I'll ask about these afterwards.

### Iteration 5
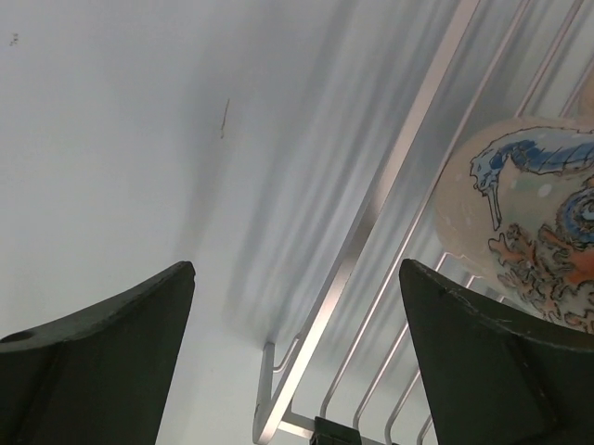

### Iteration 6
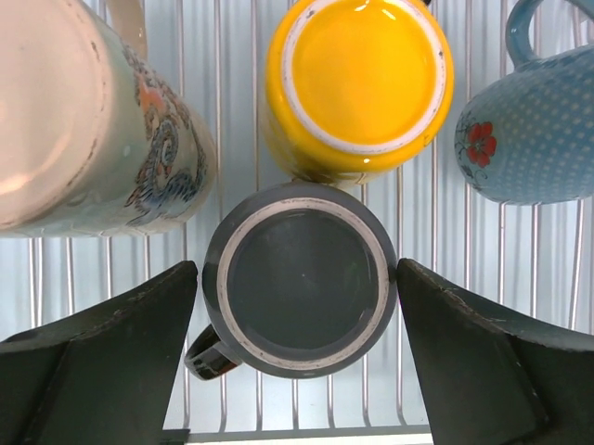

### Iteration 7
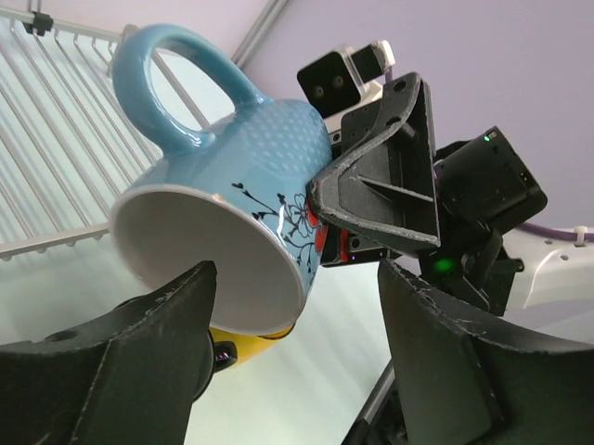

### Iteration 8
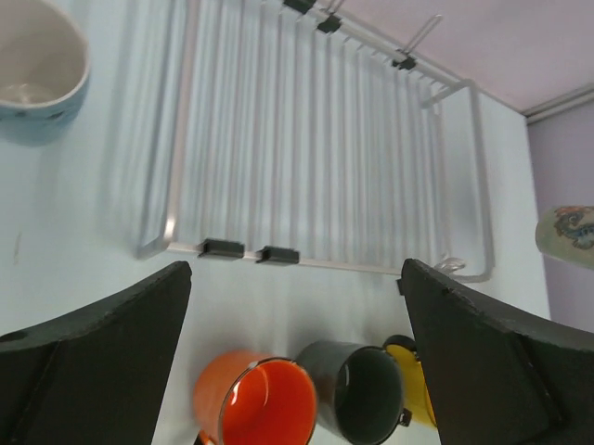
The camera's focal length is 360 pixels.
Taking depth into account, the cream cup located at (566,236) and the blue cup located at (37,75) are 61.6 cm apart.
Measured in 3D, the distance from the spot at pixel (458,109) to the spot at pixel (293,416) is 58.9 cm.
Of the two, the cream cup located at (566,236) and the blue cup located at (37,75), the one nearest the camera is the blue cup.
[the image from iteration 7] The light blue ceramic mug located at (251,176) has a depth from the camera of 12.2 cm.
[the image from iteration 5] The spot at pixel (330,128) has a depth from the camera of 23.3 cm.
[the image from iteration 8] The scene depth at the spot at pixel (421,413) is 38.7 cm.
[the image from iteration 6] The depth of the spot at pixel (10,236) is 10.6 cm.
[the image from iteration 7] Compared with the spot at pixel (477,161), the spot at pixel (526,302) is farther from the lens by 4.8 cm.
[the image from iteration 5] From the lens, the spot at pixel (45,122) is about 23.5 cm away.
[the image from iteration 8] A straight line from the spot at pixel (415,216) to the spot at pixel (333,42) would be 28.2 cm long.
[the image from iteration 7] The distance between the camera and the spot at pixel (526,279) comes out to 29.2 cm.
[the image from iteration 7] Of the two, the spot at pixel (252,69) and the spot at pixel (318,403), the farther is the spot at pixel (252,69).
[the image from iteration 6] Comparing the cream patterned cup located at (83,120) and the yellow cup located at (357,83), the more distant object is the yellow cup.
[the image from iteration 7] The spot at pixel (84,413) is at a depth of 6.3 cm.
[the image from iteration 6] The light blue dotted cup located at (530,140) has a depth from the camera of 17.5 cm.
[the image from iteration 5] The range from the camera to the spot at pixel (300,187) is 24.3 cm.
